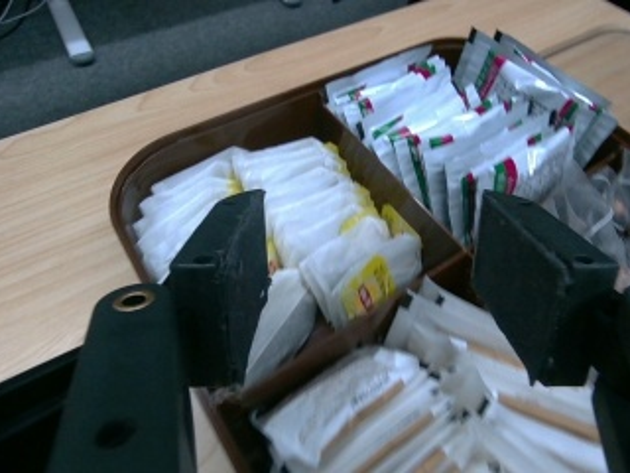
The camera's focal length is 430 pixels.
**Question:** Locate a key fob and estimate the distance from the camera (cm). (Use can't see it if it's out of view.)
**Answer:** can't see it

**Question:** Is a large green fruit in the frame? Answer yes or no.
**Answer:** No

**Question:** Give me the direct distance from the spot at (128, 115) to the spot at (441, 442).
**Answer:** Approx. 29.5 centimeters

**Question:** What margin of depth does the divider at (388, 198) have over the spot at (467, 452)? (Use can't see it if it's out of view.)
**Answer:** Approx. 8.4 centimeters

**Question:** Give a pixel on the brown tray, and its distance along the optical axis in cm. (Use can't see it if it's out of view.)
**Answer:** (136, 178), 20.8 centimeters

